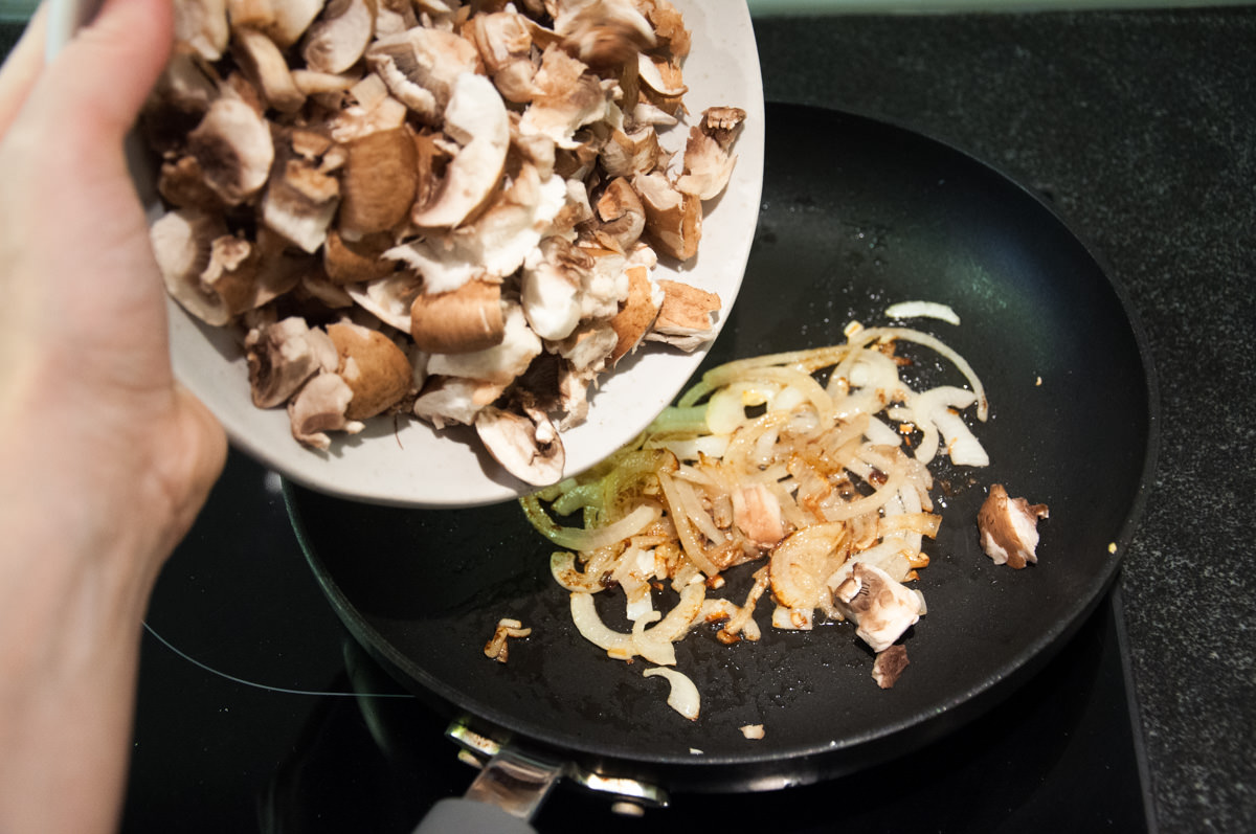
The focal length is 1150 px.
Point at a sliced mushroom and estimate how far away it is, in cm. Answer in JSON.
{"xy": [489, 237], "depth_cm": 29.2}
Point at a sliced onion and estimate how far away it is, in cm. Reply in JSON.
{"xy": [598, 533], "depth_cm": 36.5}
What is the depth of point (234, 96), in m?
0.267
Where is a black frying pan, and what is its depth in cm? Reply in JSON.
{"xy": [821, 677], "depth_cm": 34.0}
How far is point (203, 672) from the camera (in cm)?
34.4
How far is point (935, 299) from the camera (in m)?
0.421
